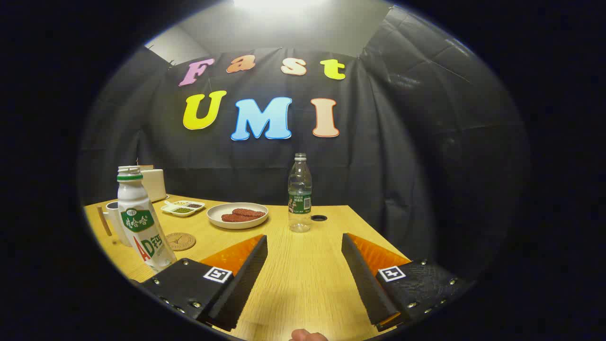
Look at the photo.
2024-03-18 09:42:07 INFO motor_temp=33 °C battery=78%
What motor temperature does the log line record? 33 °C
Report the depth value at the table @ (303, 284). about 7.0 inches
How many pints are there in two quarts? Four pints
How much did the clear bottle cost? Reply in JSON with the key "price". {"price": "can't tell from the photo"}
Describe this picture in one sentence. A fisheye view shows a two-jawed gripper over a wooden table holding bottles and a plate of reddish-brown food, with colourful letters on a black curtain behind.
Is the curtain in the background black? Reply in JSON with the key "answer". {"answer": "yes"}
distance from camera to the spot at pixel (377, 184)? about 30.7 inches
